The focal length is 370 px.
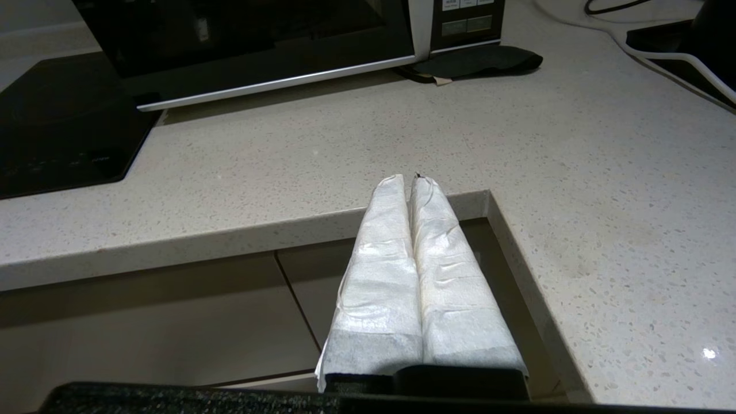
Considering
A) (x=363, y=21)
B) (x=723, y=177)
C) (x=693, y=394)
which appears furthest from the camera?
(x=363, y=21)

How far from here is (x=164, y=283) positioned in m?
0.392

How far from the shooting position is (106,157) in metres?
0.450

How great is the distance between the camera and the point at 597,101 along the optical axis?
398 mm

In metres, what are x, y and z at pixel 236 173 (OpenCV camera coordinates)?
(-0.142, -0.037, 0.395)

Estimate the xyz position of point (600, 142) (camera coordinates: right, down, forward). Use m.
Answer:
(0.226, -0.063, 0.355)

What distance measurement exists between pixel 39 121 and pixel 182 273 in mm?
391

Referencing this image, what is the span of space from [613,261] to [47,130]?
70.6 cm

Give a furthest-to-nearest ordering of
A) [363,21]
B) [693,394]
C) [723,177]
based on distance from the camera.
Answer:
[363,21] > [723,177] > [693,394]

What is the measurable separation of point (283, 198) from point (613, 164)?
1.019 ft

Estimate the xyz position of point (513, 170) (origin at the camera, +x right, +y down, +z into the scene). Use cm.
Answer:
(13.4, -3.4, 34.0)

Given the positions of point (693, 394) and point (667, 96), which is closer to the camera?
point (693, 394)

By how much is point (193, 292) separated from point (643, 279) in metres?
0.420

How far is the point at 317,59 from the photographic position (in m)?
0.459

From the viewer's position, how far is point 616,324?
0.239m

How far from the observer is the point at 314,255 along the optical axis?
1.258 feet

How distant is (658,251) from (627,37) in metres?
0.348

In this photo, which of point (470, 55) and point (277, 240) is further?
point (470, 55)

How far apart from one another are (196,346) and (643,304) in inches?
19.58

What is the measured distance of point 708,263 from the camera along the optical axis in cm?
26.1

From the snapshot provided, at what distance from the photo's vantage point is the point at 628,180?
12.66 inches

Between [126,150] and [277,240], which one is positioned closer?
[277,240]

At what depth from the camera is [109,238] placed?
1.166 feet
